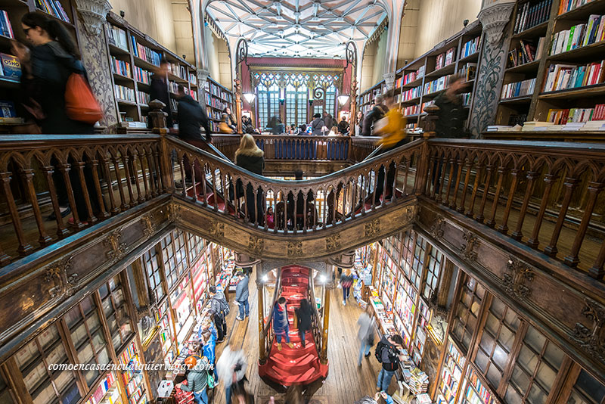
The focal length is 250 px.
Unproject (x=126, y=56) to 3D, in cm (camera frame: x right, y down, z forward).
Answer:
(-325, -269, 461)

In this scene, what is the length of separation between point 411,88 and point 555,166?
21.5 feet

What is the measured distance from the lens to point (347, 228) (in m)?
3.26

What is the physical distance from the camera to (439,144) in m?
2.67

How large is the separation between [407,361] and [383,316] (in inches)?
47.4

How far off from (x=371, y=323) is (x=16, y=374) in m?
4.59

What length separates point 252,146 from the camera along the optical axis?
3631mm

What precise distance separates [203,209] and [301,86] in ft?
45.0

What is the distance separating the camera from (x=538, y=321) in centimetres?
162

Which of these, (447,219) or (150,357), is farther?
(150,357)

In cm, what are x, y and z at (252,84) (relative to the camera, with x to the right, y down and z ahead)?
(-291, -680, 1440)

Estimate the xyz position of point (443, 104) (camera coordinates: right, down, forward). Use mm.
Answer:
(1878, -1294, 3316)

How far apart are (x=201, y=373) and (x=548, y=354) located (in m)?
4.12

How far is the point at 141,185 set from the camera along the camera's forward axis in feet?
11.4

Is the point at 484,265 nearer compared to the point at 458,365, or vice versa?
the point at 484,265

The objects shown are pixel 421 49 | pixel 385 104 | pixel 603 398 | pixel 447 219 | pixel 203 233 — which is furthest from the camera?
pixel 421 49

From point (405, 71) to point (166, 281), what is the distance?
7.85m

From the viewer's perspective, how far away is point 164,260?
4215 millimetres

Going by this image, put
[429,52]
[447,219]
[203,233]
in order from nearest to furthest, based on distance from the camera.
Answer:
1. [447,219]
2. [203,233]
3. [429,52]

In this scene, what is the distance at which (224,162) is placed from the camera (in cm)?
291

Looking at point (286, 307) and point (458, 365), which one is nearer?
point (458, 365)

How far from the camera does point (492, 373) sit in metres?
2.65

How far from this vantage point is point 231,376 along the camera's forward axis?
11.4ft
